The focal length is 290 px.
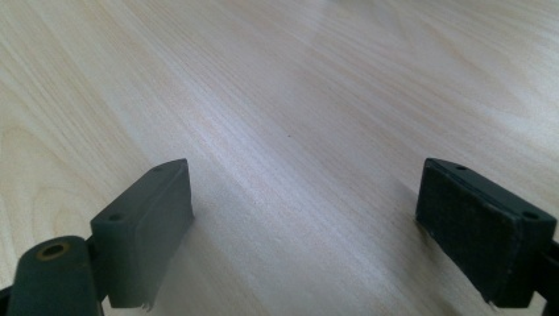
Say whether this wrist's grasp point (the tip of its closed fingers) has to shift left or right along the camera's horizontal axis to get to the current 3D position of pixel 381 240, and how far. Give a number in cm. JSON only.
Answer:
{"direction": "right", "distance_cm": 2.6}

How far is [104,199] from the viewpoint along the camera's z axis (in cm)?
10.5

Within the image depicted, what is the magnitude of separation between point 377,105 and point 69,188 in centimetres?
12.9

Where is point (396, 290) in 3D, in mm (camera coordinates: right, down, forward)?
(38, 42, 91)

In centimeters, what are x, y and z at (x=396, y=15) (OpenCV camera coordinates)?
(6.4, -7.8, 15.4)

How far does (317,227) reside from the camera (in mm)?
100

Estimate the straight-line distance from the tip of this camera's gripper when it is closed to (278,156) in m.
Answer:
0.013

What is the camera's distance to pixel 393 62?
0.451ft

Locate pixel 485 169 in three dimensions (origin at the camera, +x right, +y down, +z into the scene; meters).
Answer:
(0.081, 0.004, 0.110)

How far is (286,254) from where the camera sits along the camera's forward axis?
0.096 m

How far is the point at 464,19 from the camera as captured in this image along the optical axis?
0.499 feet

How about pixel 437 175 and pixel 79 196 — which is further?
pixel 79 196

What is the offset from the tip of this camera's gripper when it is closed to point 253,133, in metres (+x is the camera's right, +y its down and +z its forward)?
(-0.019, -0.019, 0.006)

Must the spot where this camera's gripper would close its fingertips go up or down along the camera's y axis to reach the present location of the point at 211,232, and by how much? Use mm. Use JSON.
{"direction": "down", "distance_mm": 17}

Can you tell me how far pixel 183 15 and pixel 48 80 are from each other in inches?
2.91

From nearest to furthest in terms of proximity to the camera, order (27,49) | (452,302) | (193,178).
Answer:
(452,302), (193,178), (27,49)

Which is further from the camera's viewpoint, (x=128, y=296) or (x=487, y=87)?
(x=487, y=87)

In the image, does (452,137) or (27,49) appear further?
(27,49)

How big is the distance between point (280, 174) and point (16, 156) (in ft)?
0.349

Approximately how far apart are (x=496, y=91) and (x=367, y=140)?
0.220 ft

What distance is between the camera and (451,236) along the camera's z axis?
77 mm

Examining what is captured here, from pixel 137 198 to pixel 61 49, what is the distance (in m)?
0.126

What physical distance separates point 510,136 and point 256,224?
0.360 feet

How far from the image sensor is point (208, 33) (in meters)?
0.149

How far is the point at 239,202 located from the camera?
0.344ft

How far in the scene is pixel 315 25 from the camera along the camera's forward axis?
150mm

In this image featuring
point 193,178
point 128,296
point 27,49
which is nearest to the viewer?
point 128,296
